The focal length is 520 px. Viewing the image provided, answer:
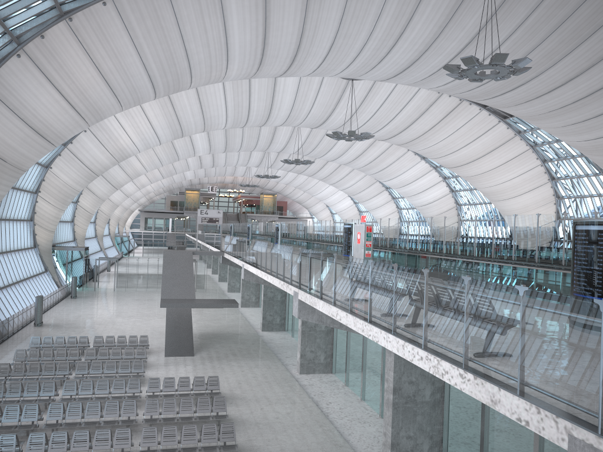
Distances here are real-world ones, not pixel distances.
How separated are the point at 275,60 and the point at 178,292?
46.8ft

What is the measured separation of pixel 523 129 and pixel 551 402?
47.9 m

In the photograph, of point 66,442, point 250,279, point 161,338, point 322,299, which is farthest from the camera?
point 161,338

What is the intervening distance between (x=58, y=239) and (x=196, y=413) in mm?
41855

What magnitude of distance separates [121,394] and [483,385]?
57.2 ft

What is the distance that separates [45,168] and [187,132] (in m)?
12.4

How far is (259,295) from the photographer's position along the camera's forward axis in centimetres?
4348

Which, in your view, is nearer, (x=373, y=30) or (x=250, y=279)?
(x=250, y=279)

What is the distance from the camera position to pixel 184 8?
24.1 metres

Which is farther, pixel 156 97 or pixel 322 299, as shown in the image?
pixel 156 97

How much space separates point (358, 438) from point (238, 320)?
2083cm

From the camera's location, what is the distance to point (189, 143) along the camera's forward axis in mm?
62151

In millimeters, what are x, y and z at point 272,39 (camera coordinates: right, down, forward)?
(-1516, -9925, 27722)

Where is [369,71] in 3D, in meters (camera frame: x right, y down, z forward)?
(4.39, -9.98, 33.72)

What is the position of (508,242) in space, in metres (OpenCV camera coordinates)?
(5.99, 0.49, 15.11)

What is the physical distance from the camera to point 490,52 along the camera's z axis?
3062 centimetres

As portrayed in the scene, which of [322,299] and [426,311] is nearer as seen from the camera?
[426,311]

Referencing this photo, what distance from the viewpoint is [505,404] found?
5214mm

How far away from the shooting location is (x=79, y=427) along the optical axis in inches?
649

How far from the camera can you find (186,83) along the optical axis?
30.1 meters

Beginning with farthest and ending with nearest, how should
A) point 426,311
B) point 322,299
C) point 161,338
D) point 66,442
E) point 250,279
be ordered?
point 161,338 > point 250,279 > point 66,442 > point 322,299 > point 426,311

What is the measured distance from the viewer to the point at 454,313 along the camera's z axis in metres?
6.16

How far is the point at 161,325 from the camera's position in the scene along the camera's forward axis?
33808 millimetres
